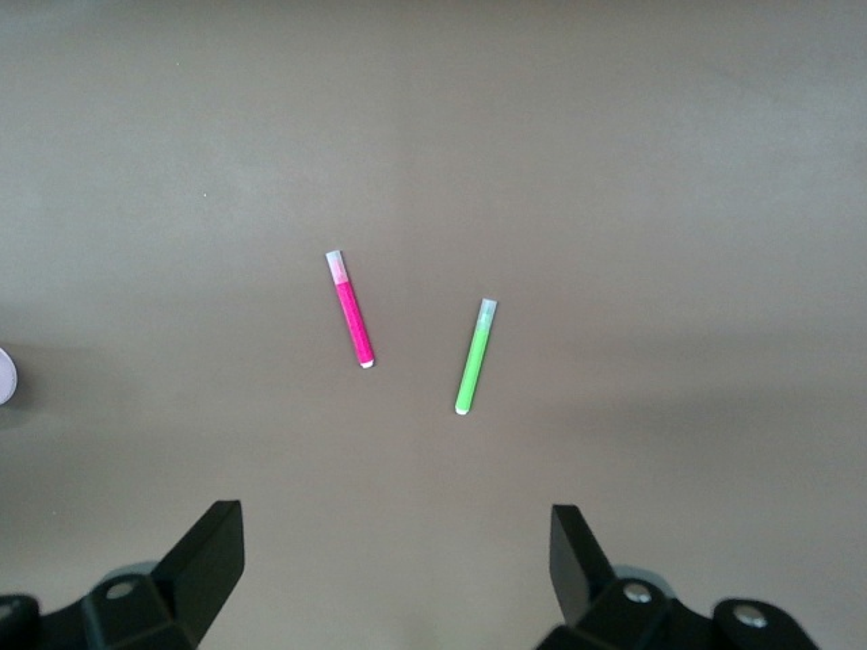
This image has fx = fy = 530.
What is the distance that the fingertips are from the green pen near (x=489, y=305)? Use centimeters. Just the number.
41.7
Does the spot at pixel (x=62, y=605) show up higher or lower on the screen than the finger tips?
lower
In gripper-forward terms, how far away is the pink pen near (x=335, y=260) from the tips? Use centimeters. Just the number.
41.5
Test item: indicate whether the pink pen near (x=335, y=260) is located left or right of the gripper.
left
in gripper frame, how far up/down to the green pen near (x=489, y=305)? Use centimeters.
up by 3.6
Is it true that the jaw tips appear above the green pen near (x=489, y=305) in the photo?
no
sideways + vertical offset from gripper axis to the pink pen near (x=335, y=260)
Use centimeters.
left by 9.5, up by 8.4
